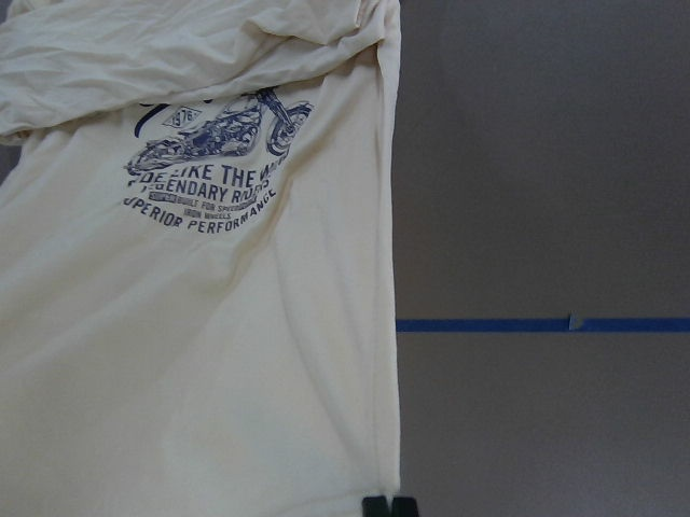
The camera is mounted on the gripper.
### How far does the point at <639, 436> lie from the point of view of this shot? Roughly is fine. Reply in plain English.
The point at <639, 436> has a depth from the camera of 14 in.

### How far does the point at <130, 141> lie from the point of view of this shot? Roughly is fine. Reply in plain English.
The point at <130, 141> has a depth from the camera of 17 in.

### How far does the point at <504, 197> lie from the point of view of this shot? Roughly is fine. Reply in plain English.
The point at <504, 197> has a depth from the camera of 15 in.

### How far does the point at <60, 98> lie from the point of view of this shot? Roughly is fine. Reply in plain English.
The point at <60, 98> has a depth from the camera of 18 in.

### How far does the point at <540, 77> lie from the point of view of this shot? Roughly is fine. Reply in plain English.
The point at <540, 77> has a depth from the camera of 15 in.

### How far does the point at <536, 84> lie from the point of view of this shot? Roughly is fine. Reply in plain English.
The point at <536, 84> has a depth from the camera of 15 in.

